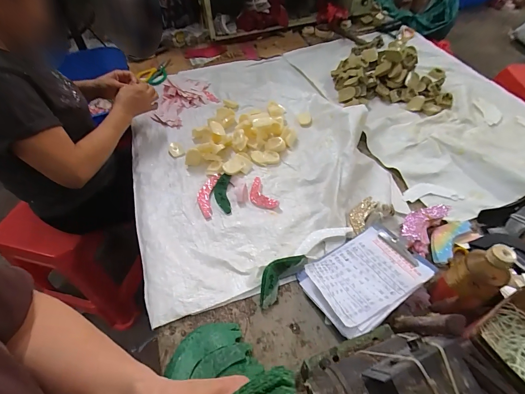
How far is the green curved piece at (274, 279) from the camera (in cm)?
59.5
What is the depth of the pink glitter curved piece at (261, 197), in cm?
74.3
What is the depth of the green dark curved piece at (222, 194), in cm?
75.3
